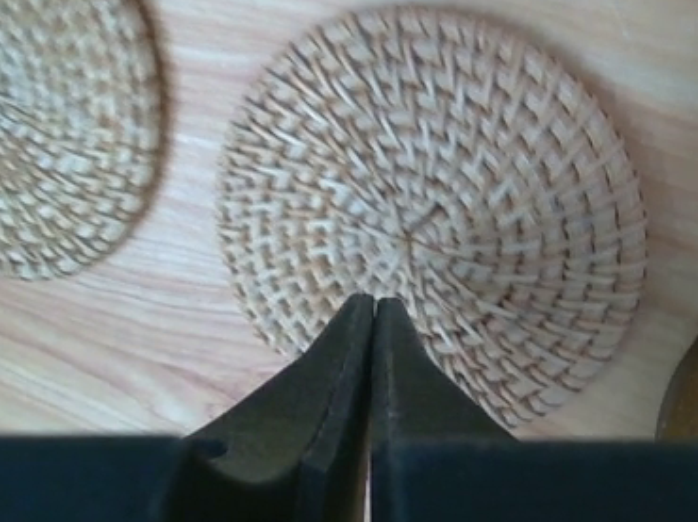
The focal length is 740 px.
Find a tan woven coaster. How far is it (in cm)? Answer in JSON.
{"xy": [414, 157], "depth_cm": 15.7}
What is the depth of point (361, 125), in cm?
16.0
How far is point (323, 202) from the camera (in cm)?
16.8
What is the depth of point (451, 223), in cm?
15.8
